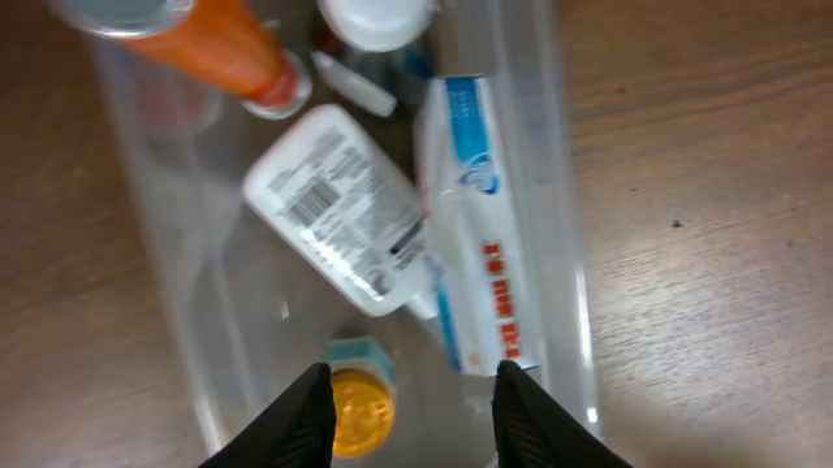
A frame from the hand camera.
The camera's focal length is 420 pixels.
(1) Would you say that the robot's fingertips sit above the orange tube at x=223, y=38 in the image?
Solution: No.
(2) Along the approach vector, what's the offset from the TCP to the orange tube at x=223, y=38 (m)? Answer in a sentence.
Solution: Along the gripper's pointing direction, the orange tube at x=223, y=38 lies ahead of the fingertips by 0.045 metres.
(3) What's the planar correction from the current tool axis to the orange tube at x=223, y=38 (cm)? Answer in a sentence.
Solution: The in-plane displacement from the gripper axis to the orange tube at x=223, y=38 amounts to 4.8 centimetres left and 7.0 centimetres up.
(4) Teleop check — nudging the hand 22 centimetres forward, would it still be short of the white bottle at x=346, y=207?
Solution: No
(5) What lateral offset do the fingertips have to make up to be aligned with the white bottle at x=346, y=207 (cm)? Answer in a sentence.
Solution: In the left-right direction, the white bottle at x=346, y=207 is displaced from the claw by 3.2 centimetres left.
